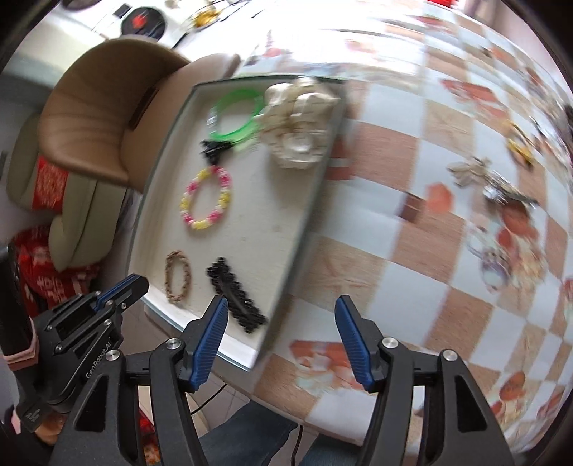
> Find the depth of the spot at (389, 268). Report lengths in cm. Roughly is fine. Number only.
18
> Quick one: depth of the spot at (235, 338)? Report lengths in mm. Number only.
217
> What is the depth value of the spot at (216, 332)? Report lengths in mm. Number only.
92
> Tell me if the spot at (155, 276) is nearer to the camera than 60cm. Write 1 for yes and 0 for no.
1
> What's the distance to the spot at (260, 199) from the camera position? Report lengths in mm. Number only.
215
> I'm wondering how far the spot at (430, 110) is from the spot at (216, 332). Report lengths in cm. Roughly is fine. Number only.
28
